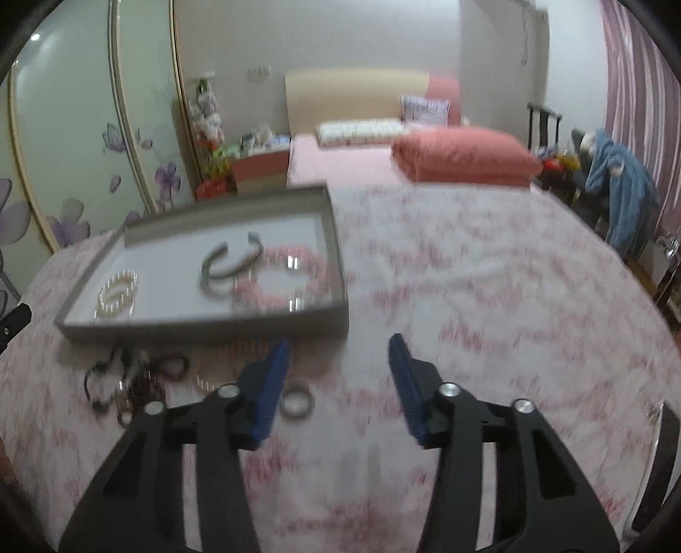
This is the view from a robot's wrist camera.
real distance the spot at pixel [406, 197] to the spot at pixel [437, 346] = 241 millimetres
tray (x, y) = [204, 330]
